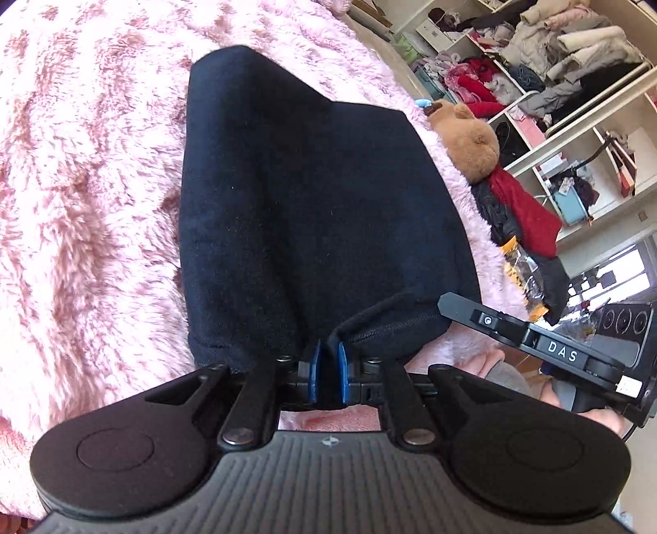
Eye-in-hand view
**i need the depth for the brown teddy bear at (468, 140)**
20.1 in

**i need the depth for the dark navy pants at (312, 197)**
7.9 in

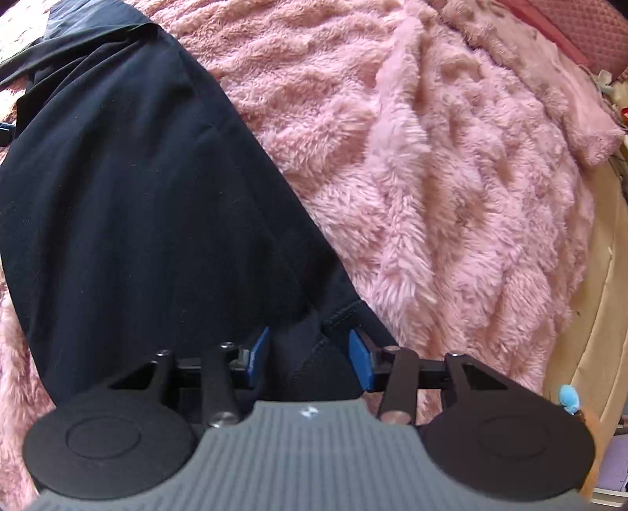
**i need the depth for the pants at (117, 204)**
6.7 in

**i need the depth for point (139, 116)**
7.5 in

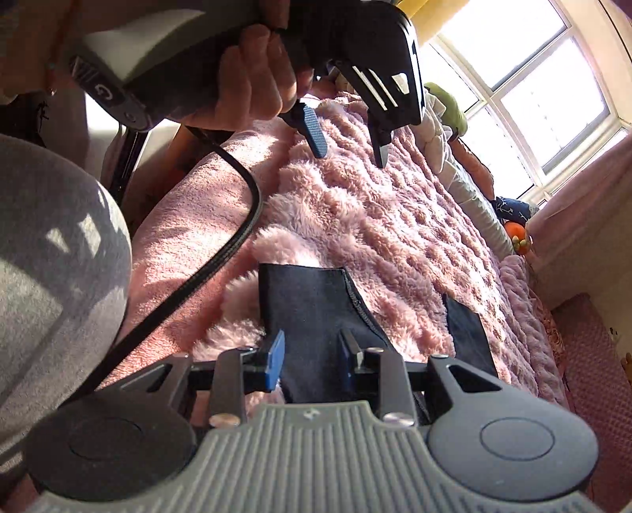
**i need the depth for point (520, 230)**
57.0 in

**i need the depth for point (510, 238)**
57.3 in

